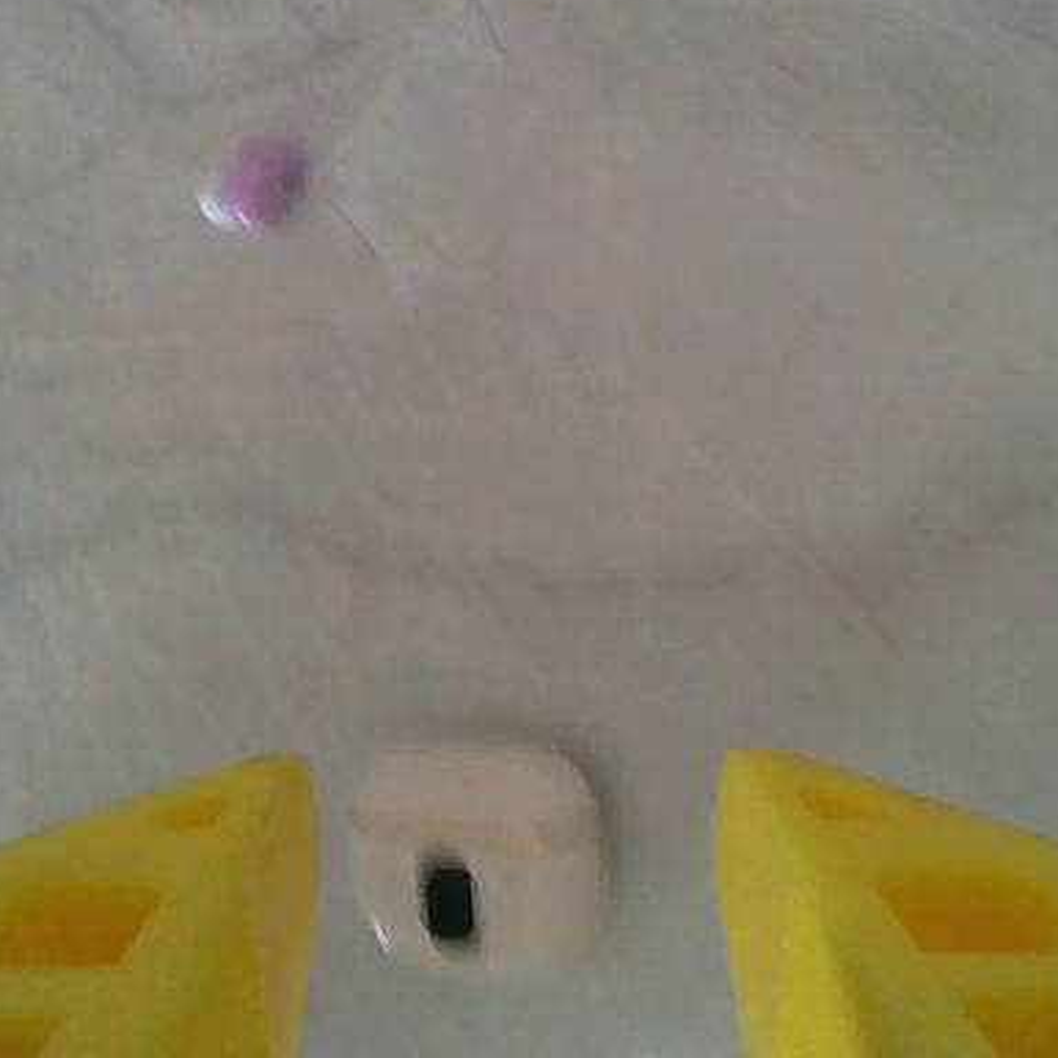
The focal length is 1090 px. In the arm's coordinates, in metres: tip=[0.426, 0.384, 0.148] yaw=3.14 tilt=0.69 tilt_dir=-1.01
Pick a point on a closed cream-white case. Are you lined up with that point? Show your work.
Closed cream-white case: at (475, 852)
Spot straight below the gripper: (773, 644)
Error right in the image ≈ -0.054 m
Error up in the image ≈ -0.039 m
Image right, in the arm's axes = (cos(yaw), sin(yaw)) = (cos(3.14), sin(3.14)) = (-1.000, 0.002)
Image up, in the arm's axes = (-sin(yaw), cos(yaw)) = (-0.002, -1.000)
Move = error right × image right + error up × image up = -0.054 × (-1.000, 0.002) + (-0.039) × (-0.002, -1.000) = (0.054, 0.039) m
New position = tip + move = (0.426, 0.384) + (0.054, 0.039) = (0.480, 0.423) m
Length of the move = √(0.054² + 0.039²) = 0.067 m
Lined up (within 0.02 m)? 0.067 ≥ 0.02, so no
